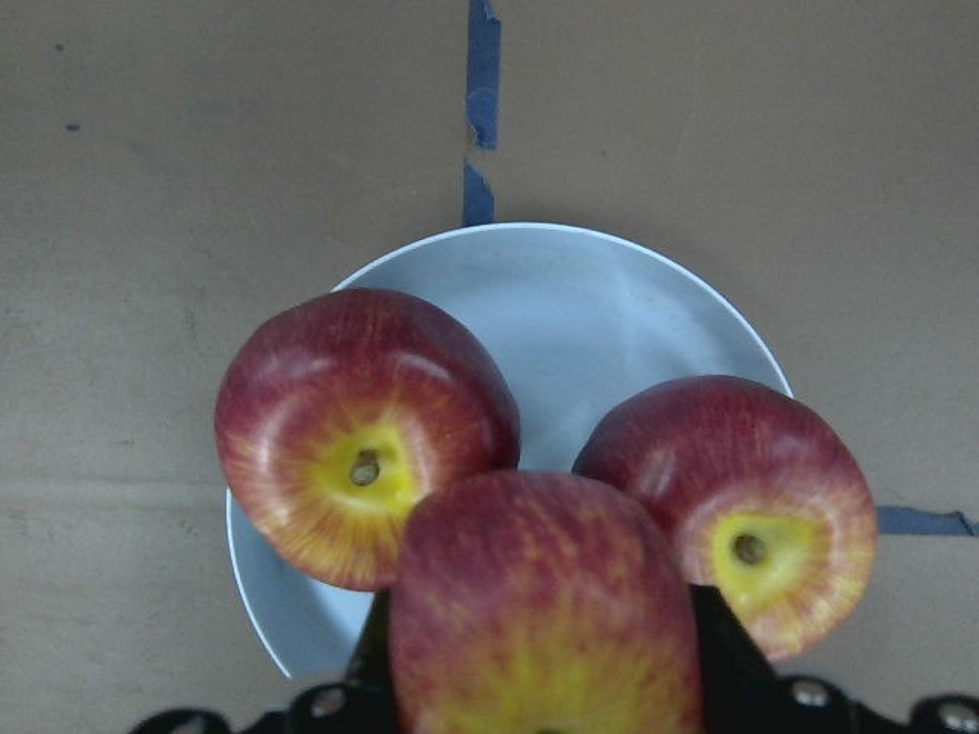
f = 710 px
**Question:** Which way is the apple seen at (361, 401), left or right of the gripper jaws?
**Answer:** Left, as far as I can tell.

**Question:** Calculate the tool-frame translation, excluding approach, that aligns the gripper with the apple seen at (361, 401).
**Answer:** Go 42 mm left and 49 mm up.

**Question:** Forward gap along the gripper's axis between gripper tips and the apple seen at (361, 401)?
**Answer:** Approximately 8 mm.

